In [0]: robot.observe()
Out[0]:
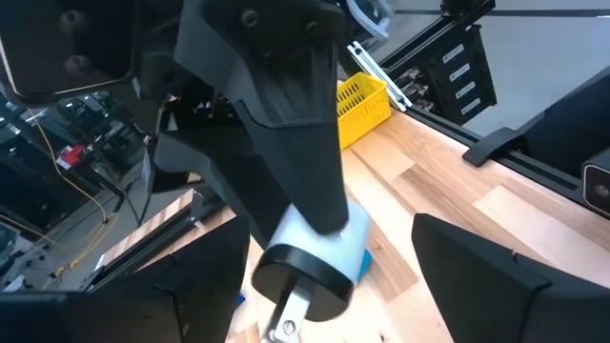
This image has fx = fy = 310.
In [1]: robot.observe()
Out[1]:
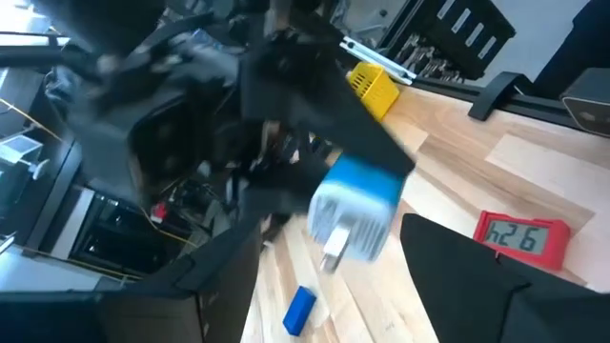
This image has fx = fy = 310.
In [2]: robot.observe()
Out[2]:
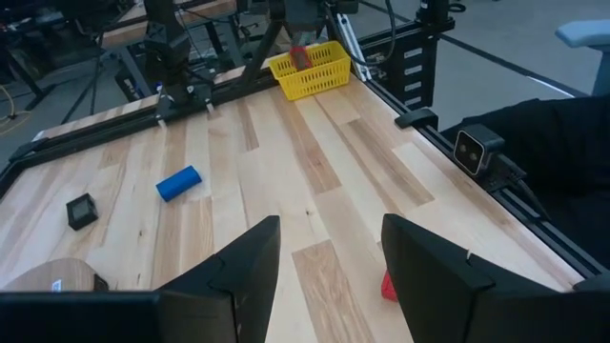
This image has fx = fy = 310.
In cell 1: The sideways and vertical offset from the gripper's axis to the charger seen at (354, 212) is 9 mm right and 0 mm up.
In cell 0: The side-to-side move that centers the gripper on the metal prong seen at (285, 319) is 16 mm left.
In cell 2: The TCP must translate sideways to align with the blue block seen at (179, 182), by 205 mm left.
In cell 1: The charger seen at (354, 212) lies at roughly 121 mm from the camera.
